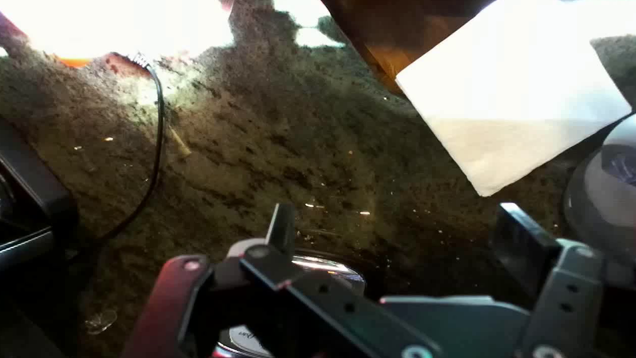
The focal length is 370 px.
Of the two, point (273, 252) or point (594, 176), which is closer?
point (273, 252)

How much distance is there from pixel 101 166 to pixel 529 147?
49.9 centimetres

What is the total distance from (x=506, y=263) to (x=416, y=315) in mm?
77

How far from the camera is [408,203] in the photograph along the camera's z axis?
0.41 meters

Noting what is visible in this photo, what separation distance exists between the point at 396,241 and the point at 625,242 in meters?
0.20

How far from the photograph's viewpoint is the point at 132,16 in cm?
38.8

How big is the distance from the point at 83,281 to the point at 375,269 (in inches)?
16.66

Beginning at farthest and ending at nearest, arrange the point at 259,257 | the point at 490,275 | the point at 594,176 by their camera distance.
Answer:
the point at 490,275 > the point at 594,176 > the point at 259,257

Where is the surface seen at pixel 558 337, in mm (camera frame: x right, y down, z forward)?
(48, 31, 73)

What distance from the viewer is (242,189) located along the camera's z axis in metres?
0.44

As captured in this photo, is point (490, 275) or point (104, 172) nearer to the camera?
point (490, 275)

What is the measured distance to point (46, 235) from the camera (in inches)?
16.90

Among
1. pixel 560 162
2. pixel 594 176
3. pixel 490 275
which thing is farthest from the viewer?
pixel 490 275

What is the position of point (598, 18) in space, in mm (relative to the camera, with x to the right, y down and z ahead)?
(245, -140, 321)

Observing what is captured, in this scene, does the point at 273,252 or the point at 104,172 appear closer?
the point at 273,252

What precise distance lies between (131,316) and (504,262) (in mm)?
550

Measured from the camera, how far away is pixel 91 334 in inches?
22.41

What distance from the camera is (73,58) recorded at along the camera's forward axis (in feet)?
1.10

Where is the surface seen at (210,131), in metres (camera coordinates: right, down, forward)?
(-0.124, -0.055, 0.431)

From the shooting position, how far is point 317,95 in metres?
0.39

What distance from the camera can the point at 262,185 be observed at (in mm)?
437

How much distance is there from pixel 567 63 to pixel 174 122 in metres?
0.41

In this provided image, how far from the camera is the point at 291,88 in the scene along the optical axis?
39.7 centimetres
